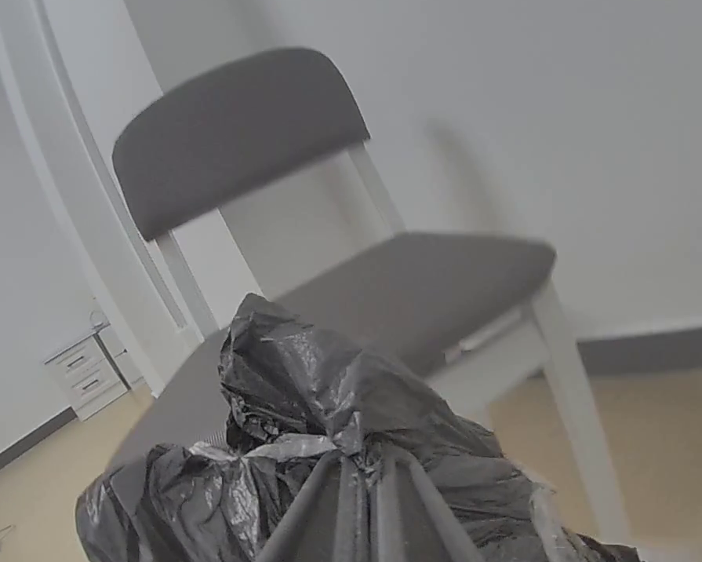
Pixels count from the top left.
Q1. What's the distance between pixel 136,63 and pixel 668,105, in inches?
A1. 37.6in

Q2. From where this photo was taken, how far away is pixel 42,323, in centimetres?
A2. 235.9cm

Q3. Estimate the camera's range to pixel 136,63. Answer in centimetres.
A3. 71.9cm

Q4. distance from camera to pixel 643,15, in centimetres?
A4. 39.3cm

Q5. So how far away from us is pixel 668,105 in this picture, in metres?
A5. 0.432m

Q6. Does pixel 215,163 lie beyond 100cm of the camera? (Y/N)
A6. N

